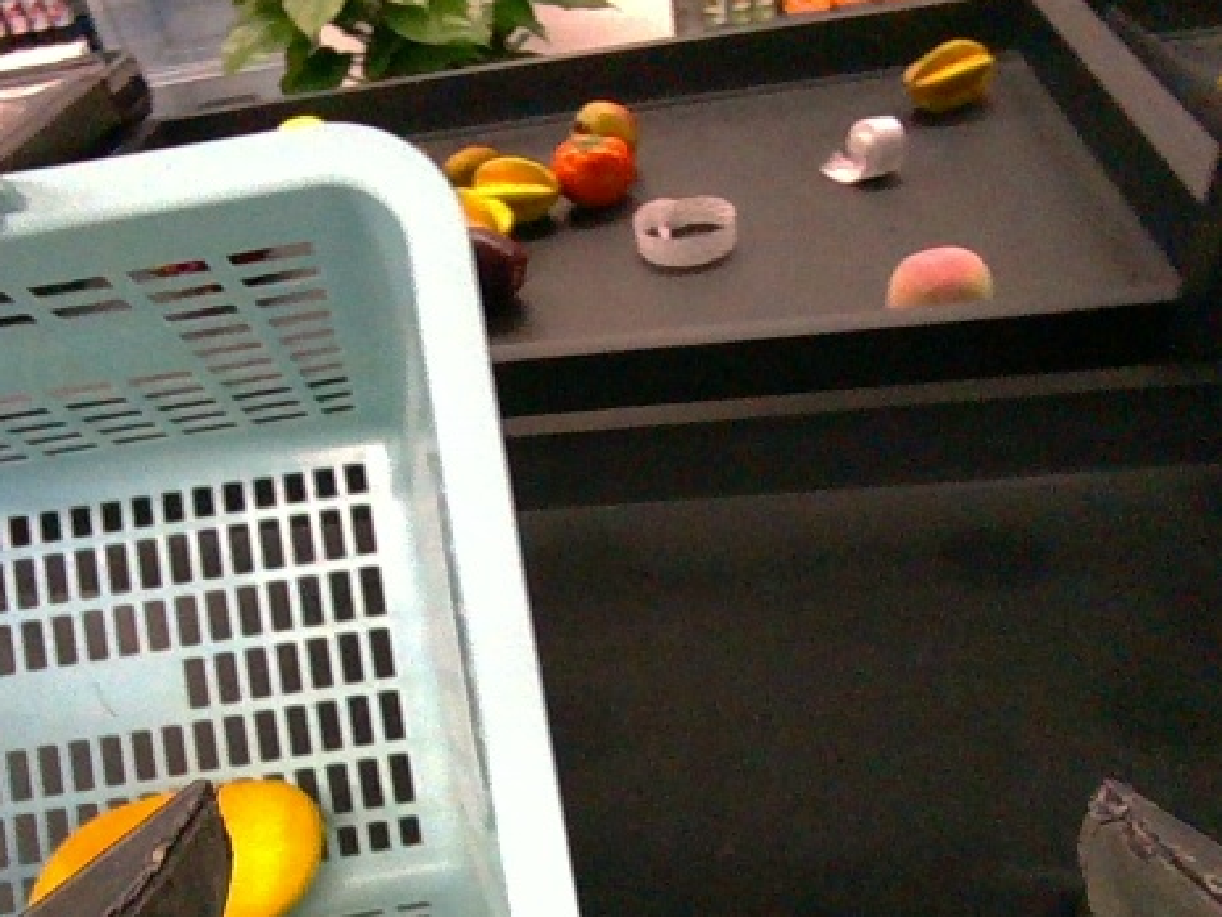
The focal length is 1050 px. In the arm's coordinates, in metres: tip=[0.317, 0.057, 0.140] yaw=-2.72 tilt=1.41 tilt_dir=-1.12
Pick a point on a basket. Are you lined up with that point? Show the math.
Basket: pixel (106, 499)
Going straight down, the gripper lands: below the image
Error right in the image ≈ -0.232 m
Error up in the image ≈ 0.314 m
Image right, in the arm's axes = (cos(yaw), sin(yaw)) = (cos(-2.72), sin(-2.72)) = (-0.912, -0.409)
Image up, in the arm's axes = (-sin(yaw), cos(yaw)) = (0.409, -0.912)
Move = error right * image right + error up * image up = -0.232 * (-0.912, -0.409) + 0.314 * (0.409, -0.912) = (0.340, -0.191) m
Target = tip + move = (0.317, 0.057) + (0.340, -0.191) = (0.657, -0.134) m
Distance to move = sqrt(0.340^2 + (-0.191)^2) = 0.390 m
Lined up (within 0.02 m)? 0.390 >= 0.02, so no
